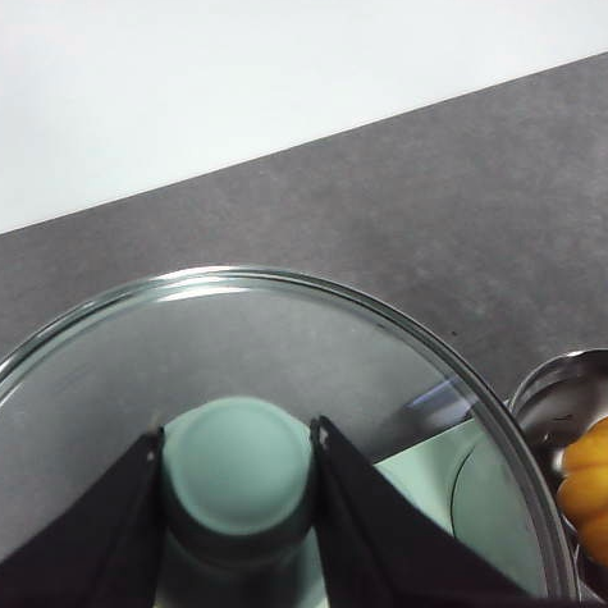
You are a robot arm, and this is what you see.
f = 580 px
**Question:** To pick up the mint-green knob, how wide is it across, in cm?
**Answer:** It measures about 2.6 centimeters.

**Question:** Say how far the mint-green knob @ 236,453 is from the lid @ 170,344. Answer in cm.
**Answer:** Straight line: 7.2 centimeters.

